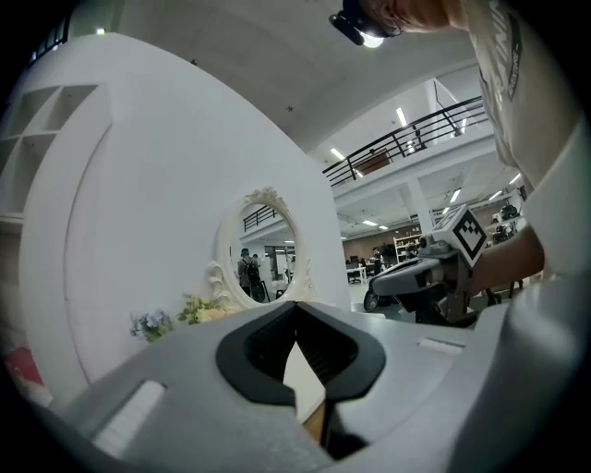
**Question:** please estimate depth for pixel (399, 143)
Measure in feet.
**Answer:** 8.1

**Question:** depth of pixel (216, 276)
Measure in feet.
**Answer:** 1.8

**Question:** Report the point-to-point distance between pixel (401, 122) and pixel (399, 143). Measure in feet.
**Answer:** 8.5

